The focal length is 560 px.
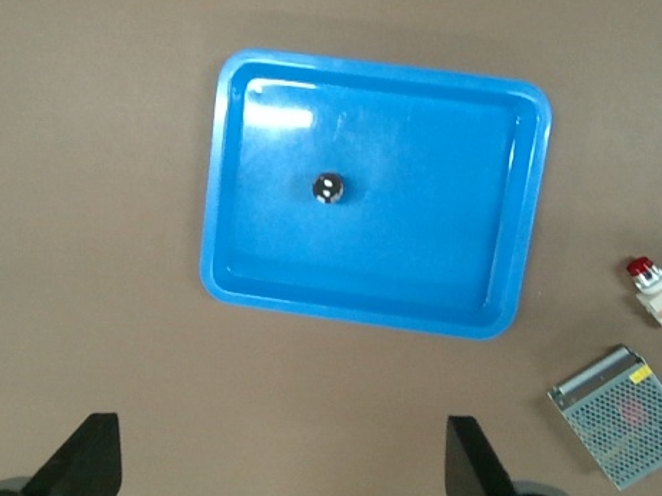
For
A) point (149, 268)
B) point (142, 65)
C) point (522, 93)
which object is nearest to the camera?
point (522, 93)

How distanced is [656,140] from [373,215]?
0.981 feet

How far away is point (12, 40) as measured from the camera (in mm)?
577

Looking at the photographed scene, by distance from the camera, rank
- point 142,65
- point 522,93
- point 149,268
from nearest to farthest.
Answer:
point 522,93 < point 142,65 < point 149,268

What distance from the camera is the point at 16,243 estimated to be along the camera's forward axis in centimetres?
61.5

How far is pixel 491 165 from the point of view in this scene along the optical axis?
0.58m

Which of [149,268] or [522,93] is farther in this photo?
[149,268]

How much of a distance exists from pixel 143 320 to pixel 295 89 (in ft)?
1.01

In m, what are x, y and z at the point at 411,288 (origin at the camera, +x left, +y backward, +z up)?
(-0.086, -0.604, -0.043)

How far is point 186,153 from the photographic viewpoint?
0.59 metres

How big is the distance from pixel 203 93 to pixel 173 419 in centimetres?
37.2

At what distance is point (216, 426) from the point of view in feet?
2.11

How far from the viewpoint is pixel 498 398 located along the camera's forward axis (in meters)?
0.62

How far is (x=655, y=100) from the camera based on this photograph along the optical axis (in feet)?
1.85

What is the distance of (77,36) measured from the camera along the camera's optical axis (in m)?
0.57

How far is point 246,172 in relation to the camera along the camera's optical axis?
0.59 meters

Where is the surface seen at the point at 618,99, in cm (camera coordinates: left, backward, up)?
(-29.2, -56.5, 15.2)

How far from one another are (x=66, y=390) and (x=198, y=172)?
0.998 ft

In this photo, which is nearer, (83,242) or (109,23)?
(109,23)

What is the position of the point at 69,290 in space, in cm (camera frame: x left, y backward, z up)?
(29.8, -62.2, -4.9)

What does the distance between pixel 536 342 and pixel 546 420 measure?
0.304 feet

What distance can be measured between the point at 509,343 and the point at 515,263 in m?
0.10
